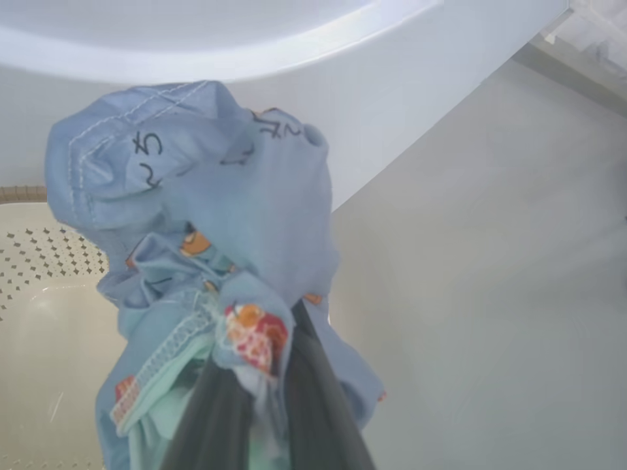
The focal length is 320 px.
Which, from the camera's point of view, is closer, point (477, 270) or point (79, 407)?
point (79, 407)

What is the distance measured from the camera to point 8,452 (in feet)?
0.75

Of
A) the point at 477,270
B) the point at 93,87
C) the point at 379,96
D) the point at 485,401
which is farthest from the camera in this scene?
the point at 477,270

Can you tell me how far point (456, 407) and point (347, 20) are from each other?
0.52 metres

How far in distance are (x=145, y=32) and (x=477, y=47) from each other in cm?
23.2

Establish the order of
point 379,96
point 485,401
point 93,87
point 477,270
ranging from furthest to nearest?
point 477,270
point 485,401
point 379,96
point 93,87

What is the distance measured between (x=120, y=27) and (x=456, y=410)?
0.60 meters

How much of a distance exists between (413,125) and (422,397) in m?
0.38

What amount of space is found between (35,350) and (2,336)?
0.107 feet

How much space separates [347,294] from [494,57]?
1.116 feet

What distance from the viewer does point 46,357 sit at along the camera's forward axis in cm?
28.4

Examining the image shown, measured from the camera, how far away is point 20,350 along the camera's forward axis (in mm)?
275

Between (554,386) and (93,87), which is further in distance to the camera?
(554,386)

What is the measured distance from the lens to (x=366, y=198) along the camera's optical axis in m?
0.62

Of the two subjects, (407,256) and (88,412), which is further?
(407,256)

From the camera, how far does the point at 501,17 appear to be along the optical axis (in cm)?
23.2

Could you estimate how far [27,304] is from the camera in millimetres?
292

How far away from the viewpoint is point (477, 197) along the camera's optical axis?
79.2 cm

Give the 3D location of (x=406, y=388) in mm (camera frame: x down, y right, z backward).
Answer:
(224, 135, -468)

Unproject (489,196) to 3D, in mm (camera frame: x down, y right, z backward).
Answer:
(-90, 421, -819)

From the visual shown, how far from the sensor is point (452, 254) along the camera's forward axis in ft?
2.15

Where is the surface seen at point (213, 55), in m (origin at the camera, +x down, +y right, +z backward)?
(-0.123, -0.068, -0.216)

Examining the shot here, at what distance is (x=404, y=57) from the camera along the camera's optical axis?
24.2 centimetres
